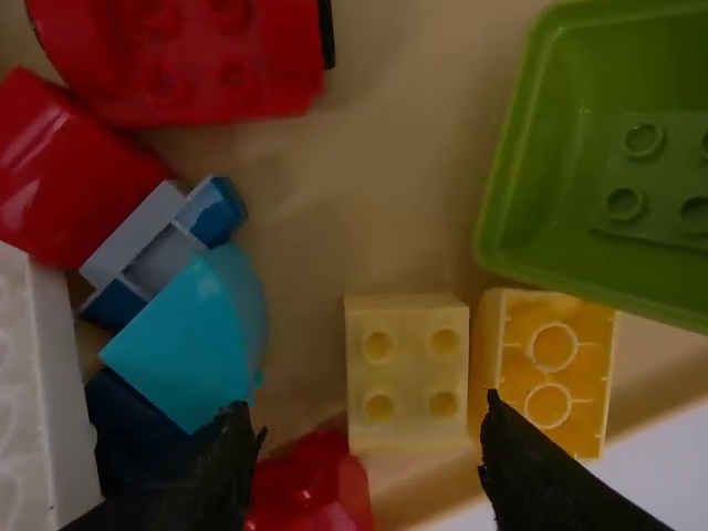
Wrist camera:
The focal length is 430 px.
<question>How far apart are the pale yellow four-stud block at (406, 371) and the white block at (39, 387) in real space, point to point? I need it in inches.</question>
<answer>3.2 in</answer>
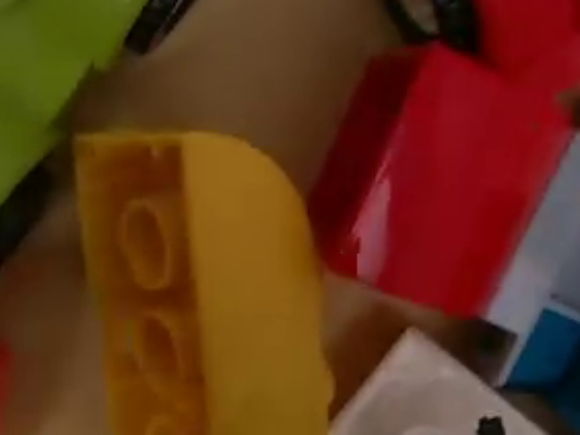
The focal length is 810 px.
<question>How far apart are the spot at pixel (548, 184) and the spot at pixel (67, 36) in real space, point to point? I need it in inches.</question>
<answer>2.8 in</answer>
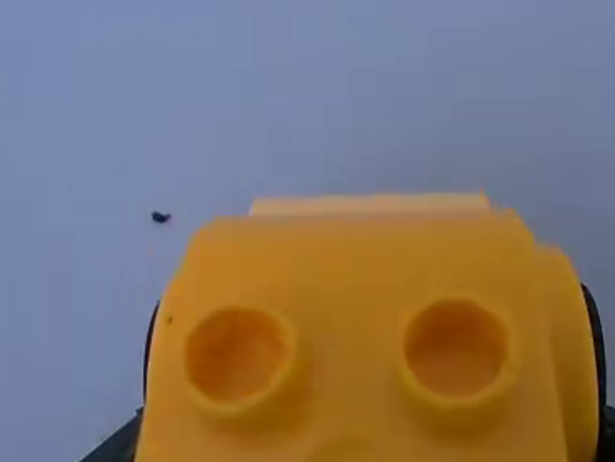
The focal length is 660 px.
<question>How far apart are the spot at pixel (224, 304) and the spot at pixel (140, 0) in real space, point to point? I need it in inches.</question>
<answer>3.6 in</answer>
